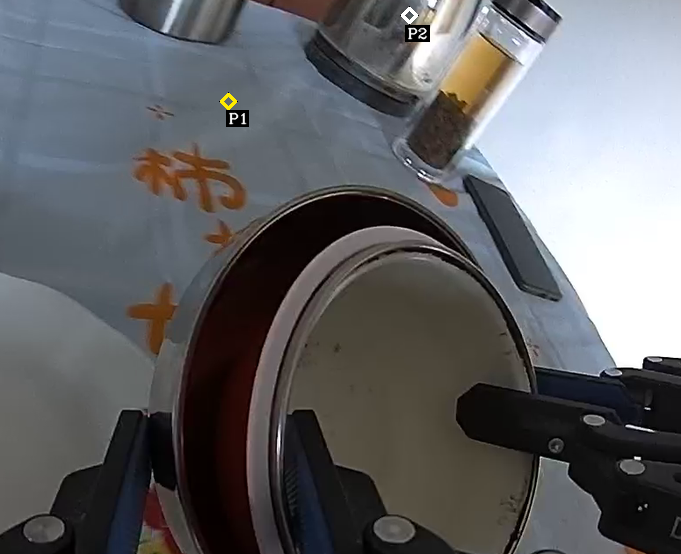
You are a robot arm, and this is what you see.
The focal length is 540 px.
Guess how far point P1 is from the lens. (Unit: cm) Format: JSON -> {"value_cm": 43.8}
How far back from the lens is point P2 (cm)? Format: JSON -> {"value_cm": 55.8}
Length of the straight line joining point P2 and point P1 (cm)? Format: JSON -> {"value_cm": 25.9}
